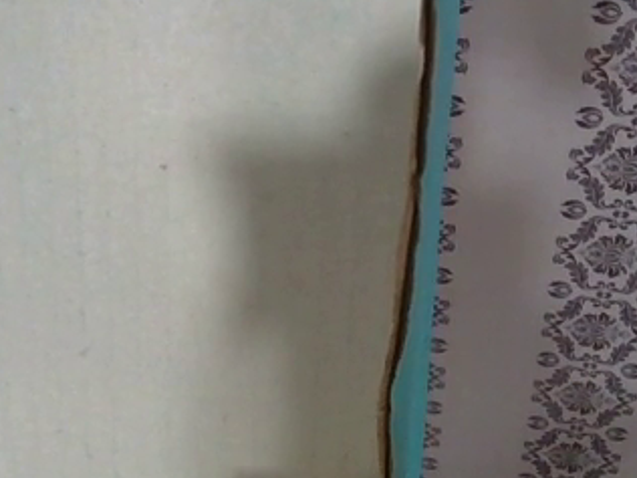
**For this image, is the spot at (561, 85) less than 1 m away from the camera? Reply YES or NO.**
YES

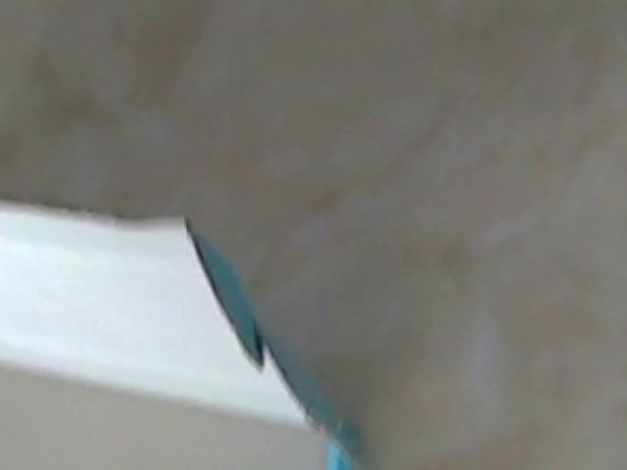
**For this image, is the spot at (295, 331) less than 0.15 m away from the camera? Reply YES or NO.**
NO

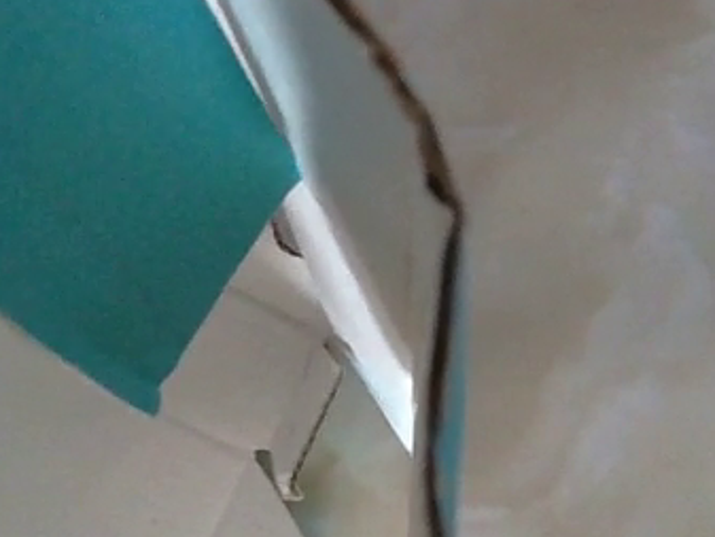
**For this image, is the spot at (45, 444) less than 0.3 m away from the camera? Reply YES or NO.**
YES

